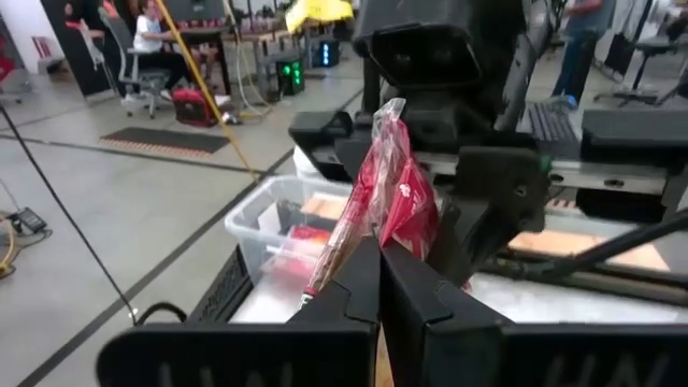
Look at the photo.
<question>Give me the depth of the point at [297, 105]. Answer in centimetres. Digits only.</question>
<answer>437.9</answer>
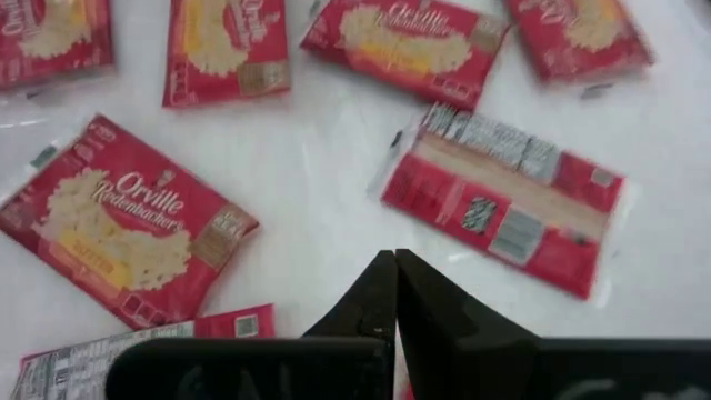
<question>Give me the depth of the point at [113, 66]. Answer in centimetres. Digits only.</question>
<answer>30.7</answer>
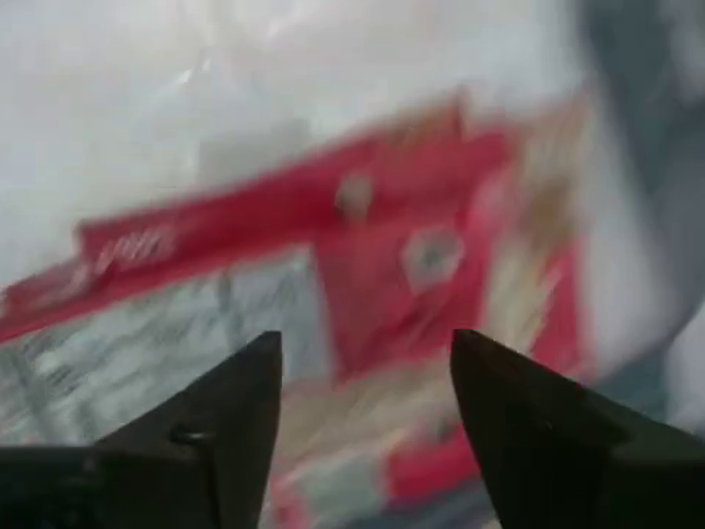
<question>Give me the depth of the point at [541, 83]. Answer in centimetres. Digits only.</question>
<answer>17.1</answer>
